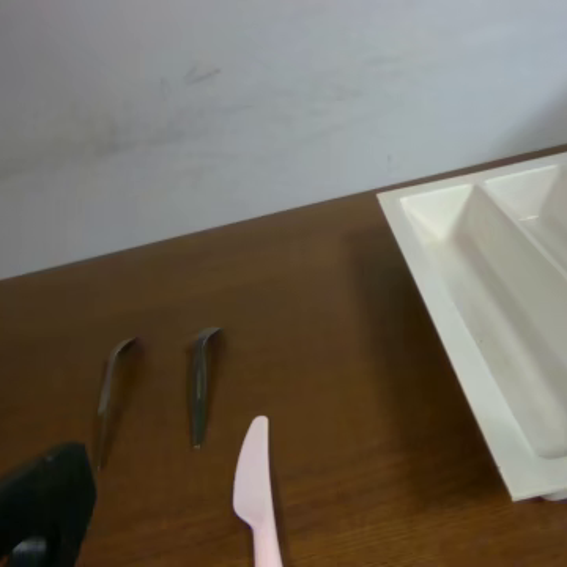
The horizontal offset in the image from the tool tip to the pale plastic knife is 5 centimeters left.
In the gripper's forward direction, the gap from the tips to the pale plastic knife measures 14 centimeters.
